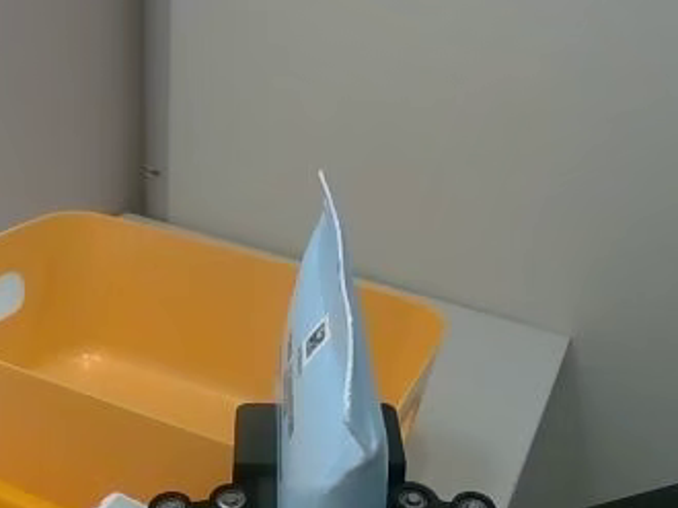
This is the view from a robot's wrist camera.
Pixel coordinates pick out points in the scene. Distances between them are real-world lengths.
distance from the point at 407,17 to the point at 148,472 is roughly 17.5 inches
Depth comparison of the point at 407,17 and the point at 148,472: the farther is the point at 407,17.
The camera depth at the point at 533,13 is 25.1 inches.
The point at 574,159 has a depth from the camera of 26.0 inches.
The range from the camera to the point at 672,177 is 25.0 inches.
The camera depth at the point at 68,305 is 22.1 inches.
